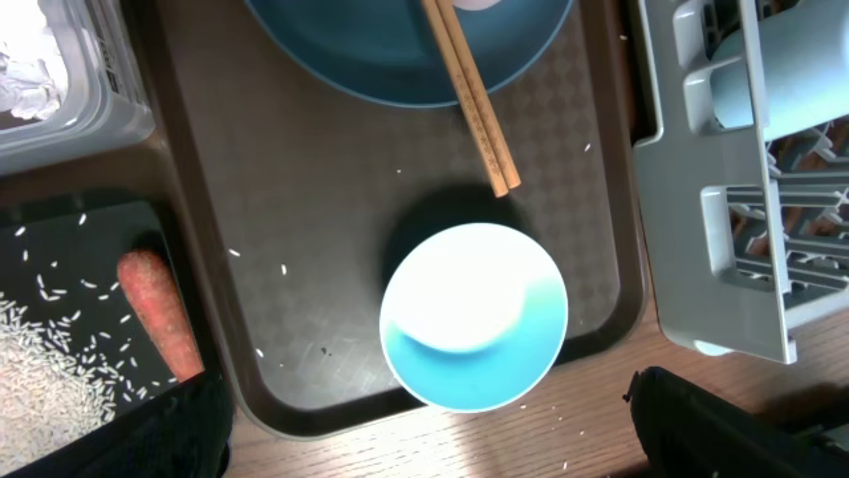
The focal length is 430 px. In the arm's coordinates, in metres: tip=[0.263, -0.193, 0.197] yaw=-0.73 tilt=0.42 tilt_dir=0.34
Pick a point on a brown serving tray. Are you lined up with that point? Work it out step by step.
Brown serving tray: at (320, 226)
Where the gripper would land: (364, 262)
Error right in the image: about -0.029 m
Error up in the image: about 0.025 m
Image right, in the arm's axes = (cos(yaw), sin(yaw)) = (cos(-0.73), sin(-0.73)) = (0.745, -0.667)
Image up, in the arm's axes = (-sin(yaw), cos(yaw)) = (0.667, 0.745)
Move = error right * image right + error up * image up = -0.029 * (0.745, -0.667) + 0.025 * (0.667, 0.745) = (-0.005, 0.038) m
New position = tip + move = (0.263, -0.193) + (-0.005, 0.038) = (0.258, -0.155) m
Length of the move = sqrt((-0.005)^2 + 0.038^2) = 0.038 m
Lined up (within 0.02 m)? 0.038 >= 0.02, so no
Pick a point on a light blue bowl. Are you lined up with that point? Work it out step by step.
Light blue bowl: at (474, 316)
Where the gripper would land: (364, 262)
Error right in the image: about 0.078 m
Error up in the image: about -0.040 m
Image right, in the arm's axes = (cos(yaw), sin(yaw)) = (cos(-0.73), sin(-0.73)) = (0.745, -0.667)
Image up, in the arm's axes = (-sin(yaw), cos(yaw)) = (0.667, 0.745)
Move = error right * image right + error up * image up = 0.078 * (0.745, -0.667) + (-0.040) * (0.667, 0.745) = (0.031, -0.082) m
New position = tip + move = (0.263, -0.193) + (0.031, -0.082) = (0.294, -0.275) m
Length of the move = sqrt(0.031^2 + (-0.082)^2) = 0.088 m
Lined up (within 0.02 m)? 0.088 >= 0.02, so no
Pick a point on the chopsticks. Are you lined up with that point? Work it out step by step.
Chopsticks: at (471, 98)
Where the gripper would land: (364, 262)
Error right in the image: about 0.055 m
Error up in the image: about 0.099 m
Image right, in the arm's axes = (cos(yaw), sin(yaw)) = (cos(-0.73), sin(-0.73)) = (0.745, -0.667)
Image up, in the arm's axes = (-sin(yaw), cos(yaw)) = (0.667, 0.745)
Move = error right * image right + error up * image up = 0.055 * (0.745, -0.667) + 0.099 * (0.667, 0.745) = (0.107, 0.037) m
New position = tip + move = (0.263, -0.193) + (0.107, 0.037) = (0.370, -0.156) m
Length of the move = sqrt(0.107^2 + 0.037^2) = 0.113 m
Lined up (within 0.02 m)? 0.113 >= 0.02, so no
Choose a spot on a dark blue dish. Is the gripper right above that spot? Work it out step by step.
Dark blue dish: at (373, 55)
Where the gripper would land: (364, 262)
Error right in the image: about 0.006 m
Error up in the image: about 0.136 m
Image right, in the arm's axes = (cos(yaw), sin(yaw)) = (cos(-0.73), sin(-0.73)) = (0.745, -0.667)
Image up, in the arm's axes = (-sin(yaw), cos(yaw)) = (0.667, 0.745)
Move = error right * image right + error up * image up = 0.006 * (0.745, -0.667) + 0.136 * (0.667, 0.745) = (0.095, 0.097) m
New position = tip + move = (0.263, -0.193) + (0.095, 0.097) = (0.358, -0.096) m
Length of the move = sqrt(0.095^2 + 0.097^2) = 0.136 m
Lined up (within 0.02 m)? 0.136 >= 0.02, so no
